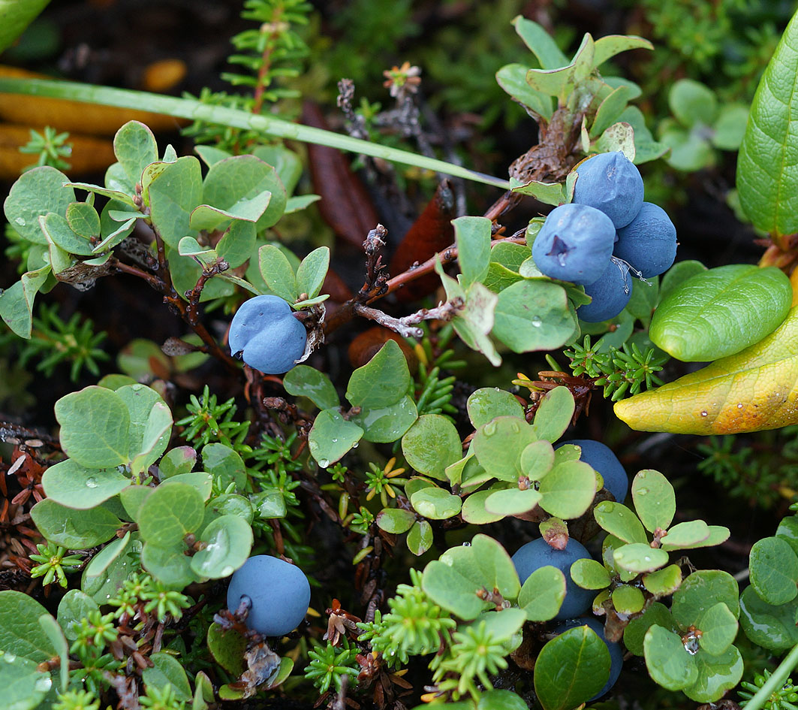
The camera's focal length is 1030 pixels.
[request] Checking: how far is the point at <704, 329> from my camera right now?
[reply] About 11.0 cm from the camera.
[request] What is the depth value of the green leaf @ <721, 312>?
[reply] About 11.3 cm.
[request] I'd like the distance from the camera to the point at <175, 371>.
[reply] Approximately 14.2 cm.
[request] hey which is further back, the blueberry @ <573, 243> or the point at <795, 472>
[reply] The point at <795, 472> is more distant.
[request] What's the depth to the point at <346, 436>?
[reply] I'd say 11.4 cm.
